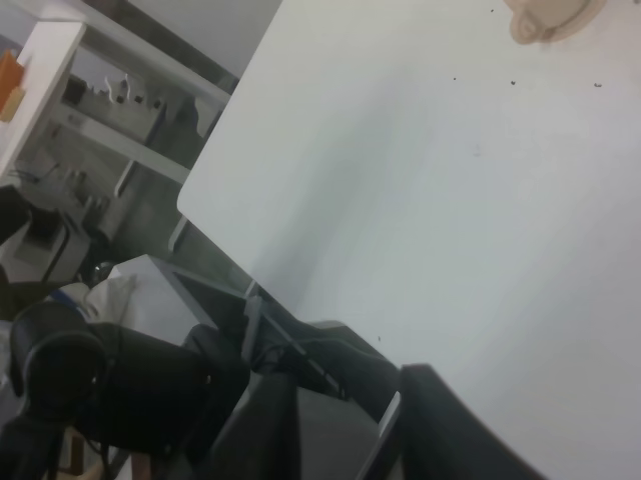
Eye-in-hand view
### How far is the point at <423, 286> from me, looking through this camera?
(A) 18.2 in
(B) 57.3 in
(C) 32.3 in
(A)

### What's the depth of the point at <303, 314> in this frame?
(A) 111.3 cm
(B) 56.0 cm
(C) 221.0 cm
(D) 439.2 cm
(B)

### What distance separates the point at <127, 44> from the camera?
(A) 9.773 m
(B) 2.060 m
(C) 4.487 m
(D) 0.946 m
(B)

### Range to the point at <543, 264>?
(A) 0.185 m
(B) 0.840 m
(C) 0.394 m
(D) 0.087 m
(C)

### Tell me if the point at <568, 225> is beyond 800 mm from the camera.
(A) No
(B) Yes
(A)

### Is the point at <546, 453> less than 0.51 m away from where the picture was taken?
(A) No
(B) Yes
(B)

